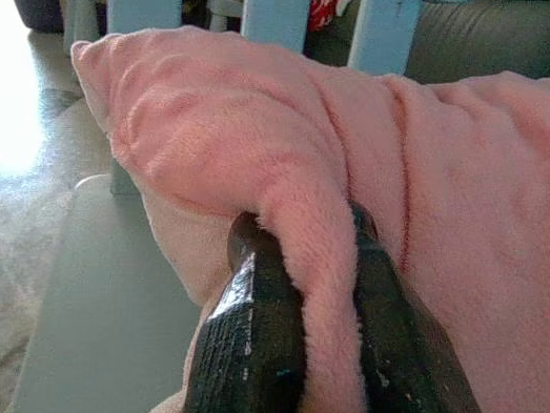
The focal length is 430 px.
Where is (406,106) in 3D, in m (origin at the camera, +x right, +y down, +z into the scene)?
(0.043, -0.032, 0.138)

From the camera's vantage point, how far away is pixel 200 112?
0.351 feet

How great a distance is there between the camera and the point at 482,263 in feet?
0.326

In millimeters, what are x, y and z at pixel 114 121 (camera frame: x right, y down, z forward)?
(-57, -30, 151)

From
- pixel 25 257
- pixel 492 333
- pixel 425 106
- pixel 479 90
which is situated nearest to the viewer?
pixel 492 333

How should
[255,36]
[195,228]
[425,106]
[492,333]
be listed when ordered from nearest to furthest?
1. [492,333]
2. [195,228]
3. [425,106]
4. [255,36]

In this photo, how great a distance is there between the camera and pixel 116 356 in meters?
0.226

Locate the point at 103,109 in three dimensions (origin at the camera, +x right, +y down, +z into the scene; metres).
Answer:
(-0.066, -0.037, 0.163)

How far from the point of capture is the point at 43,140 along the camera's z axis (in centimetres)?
93.8

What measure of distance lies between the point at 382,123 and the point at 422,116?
17 millimetres

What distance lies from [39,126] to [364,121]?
104.1 cm

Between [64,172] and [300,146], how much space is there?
89.8 centimetres

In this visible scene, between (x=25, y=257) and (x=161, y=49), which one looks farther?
(x=25, y=257)

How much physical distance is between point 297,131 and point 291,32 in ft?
0.760

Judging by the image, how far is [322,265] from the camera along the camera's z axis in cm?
6.4

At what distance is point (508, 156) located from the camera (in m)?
0.128

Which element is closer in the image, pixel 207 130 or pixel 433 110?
pixel 207 130

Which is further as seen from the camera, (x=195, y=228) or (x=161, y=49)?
(x=161, y=49)

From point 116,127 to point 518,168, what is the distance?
128 millimetres

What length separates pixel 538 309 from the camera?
0.305 feet

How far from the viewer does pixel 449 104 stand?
16.8 cm

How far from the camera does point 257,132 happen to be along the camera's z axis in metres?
0.091
